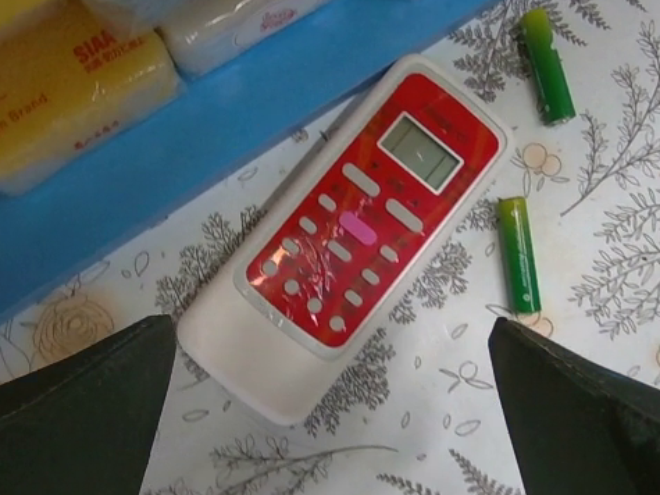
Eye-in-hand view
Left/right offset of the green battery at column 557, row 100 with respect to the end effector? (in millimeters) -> 83 mm to the right to line up with the green battery at column 557, row 100.
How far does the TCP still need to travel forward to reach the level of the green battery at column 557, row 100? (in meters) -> 0.096 m forward.
